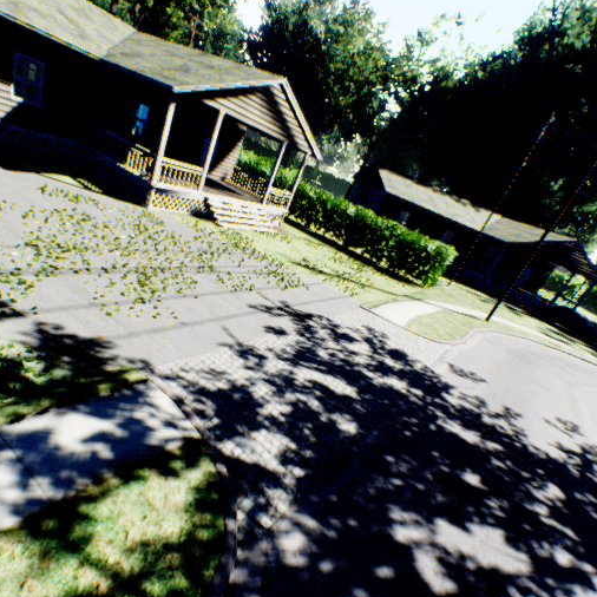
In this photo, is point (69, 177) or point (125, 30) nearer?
point (69, 177)

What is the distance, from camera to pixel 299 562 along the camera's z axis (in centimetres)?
406

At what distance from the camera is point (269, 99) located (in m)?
18.0

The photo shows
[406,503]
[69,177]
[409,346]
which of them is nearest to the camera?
[406,503]

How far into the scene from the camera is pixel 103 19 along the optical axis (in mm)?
18818

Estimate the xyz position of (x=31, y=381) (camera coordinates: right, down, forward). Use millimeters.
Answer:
(-3593, 1121, 4790)

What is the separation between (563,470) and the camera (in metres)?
8.87

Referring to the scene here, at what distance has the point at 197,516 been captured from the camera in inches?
156

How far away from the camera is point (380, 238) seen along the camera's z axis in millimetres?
24819

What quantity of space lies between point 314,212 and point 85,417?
23.9 meters

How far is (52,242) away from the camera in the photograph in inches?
355

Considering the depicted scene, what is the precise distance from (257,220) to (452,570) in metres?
19.3

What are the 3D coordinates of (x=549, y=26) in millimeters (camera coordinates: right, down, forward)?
(31029, -33604, 51859)

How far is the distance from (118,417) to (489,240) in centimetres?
4072

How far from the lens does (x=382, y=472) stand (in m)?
6.11

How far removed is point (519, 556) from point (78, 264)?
10.1m

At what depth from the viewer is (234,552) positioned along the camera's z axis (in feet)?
12.4

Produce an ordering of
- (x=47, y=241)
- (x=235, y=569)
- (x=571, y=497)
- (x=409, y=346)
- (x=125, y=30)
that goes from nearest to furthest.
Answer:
(x=235, y=569) → (x=571, y=497) → (x=47, y=241) → (x=409, y=346) → (x=125, y=30)

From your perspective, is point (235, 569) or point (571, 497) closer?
point (235, 569)

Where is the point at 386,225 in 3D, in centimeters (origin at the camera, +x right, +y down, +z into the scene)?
(548, -449, 2466)

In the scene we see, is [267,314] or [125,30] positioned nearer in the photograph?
[267,314]

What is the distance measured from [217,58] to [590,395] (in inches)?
882

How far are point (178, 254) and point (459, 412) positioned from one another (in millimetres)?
9185
